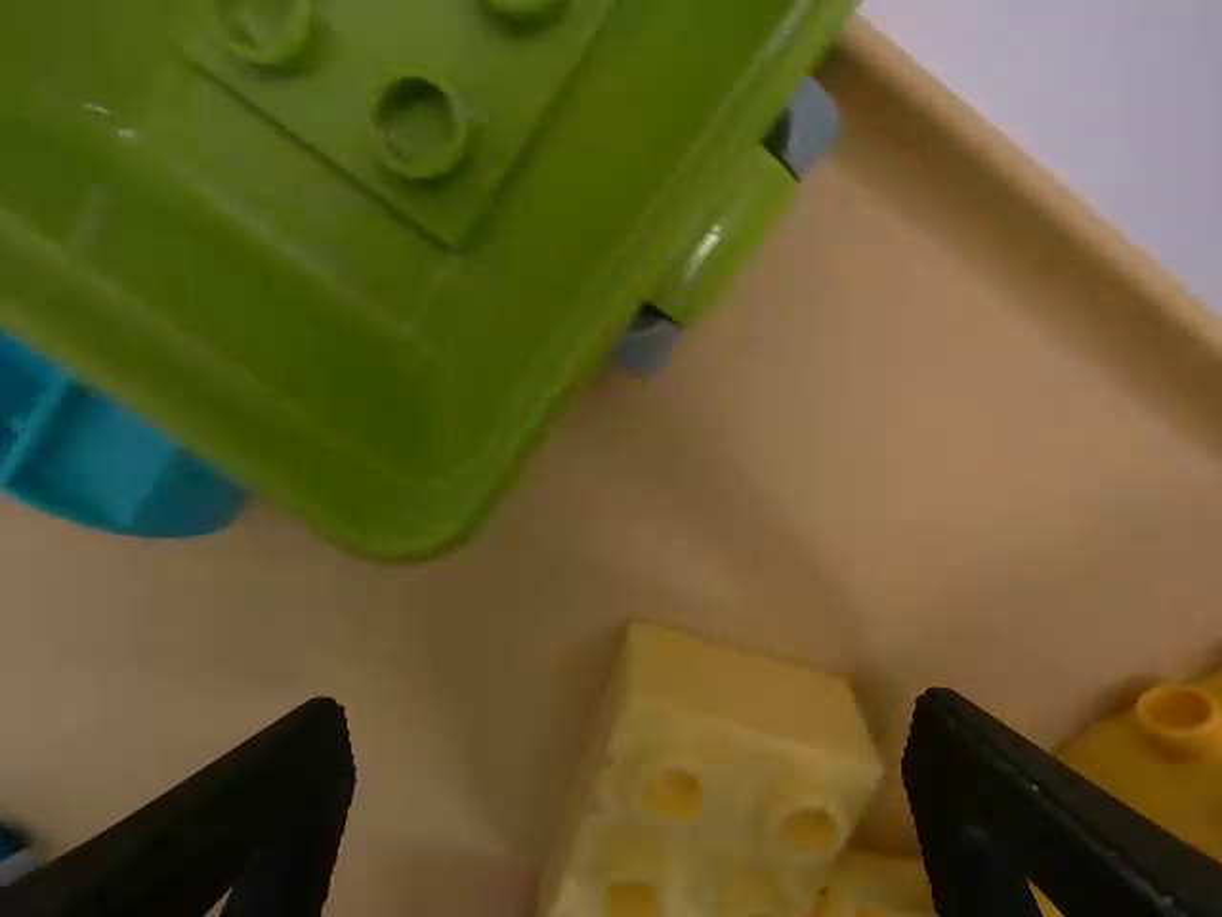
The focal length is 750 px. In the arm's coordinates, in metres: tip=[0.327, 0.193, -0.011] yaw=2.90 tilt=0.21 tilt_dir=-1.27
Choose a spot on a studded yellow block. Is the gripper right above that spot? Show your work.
Studded yellow block: at (736, 736)
Where the gripper would land: (631, 736)
Offset right in the picture: about 0.012 m
Offset up in the picture: about 0.004 m
Picture right, in the arm's axes = (cos(yaw), sin(yaw)) = (cos(2.90), sin(2.90)) = (-0.971, 0.239)
Picture up, in the arm's axes = (-sin(yaw), cos(yaw)) = (-0.239, -0.971)
Move = offset right * picture right + offset up * picture up = 0.012 * (-0.971, 0.239) + 0.004 * (-0.239, -0.971) = (-0.013, -0.001) m
Target = tip + move = (0.327, 0.193) + (-0.013, -0.001) = (0.314, 0.192) m
Length of the move = sqrt((-0.013)^2 + (-0.001)^2) = 0.013 m
Lined up (within 0.02 m)? 0.013 < 0.02, so yes
